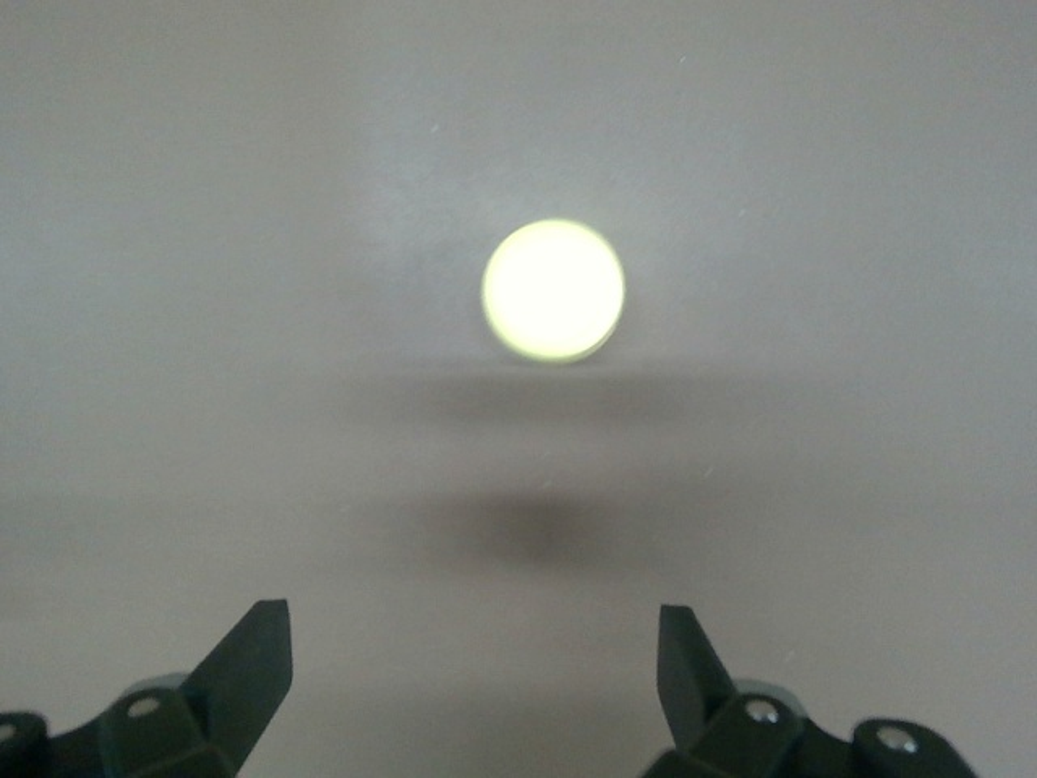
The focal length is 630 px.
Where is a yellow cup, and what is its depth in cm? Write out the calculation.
Pixel: (553, 290)
Endpoints: (482, 290), (626, 290)
Apparent span = 626 - 482 = 144 px
Physical span ≈ 5.9 cm
Depth = focal length * physical span / apparent span = 630 * 5.9 / 144 = 25.8 cm
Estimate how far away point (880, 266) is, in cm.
32.5
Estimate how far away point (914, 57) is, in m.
0.31
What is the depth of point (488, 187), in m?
0.33
